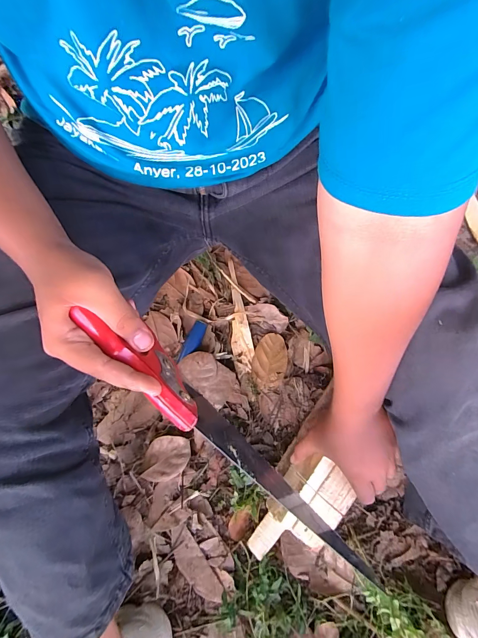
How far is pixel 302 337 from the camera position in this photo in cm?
60.0

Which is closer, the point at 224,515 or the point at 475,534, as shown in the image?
the point at 475,534

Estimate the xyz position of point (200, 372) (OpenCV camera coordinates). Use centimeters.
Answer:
(-6.4, 8.8, 54.6)

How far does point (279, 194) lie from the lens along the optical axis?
1.151 feet

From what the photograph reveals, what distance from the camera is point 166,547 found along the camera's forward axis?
0.523 m

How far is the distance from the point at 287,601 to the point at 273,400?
0.293 m

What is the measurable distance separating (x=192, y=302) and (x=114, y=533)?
36.6 cm

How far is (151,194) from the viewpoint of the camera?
1.123ft

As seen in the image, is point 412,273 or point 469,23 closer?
point 469,23

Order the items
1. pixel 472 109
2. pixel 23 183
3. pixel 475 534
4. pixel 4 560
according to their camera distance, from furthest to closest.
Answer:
pixel 475 534
pixel 4 560
pixel 23 183
pixel 472 109

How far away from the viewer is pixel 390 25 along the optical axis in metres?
0.136

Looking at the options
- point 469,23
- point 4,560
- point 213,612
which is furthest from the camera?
point 213,612

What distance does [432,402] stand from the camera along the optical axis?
331 mm

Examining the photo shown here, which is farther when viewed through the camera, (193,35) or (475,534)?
(475,534)

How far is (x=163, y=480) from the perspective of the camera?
517 millimetres

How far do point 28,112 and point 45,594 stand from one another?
0.517 metres

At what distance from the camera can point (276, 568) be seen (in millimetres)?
503

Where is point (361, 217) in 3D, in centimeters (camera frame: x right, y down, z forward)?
(7.8, -6.5, 21.1)

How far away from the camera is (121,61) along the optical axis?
7.92 inches

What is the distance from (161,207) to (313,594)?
589 millimetres

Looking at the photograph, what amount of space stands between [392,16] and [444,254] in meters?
0.137

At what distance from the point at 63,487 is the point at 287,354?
1.254 feet

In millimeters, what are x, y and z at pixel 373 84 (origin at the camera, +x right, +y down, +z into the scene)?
(63, -109, 153)
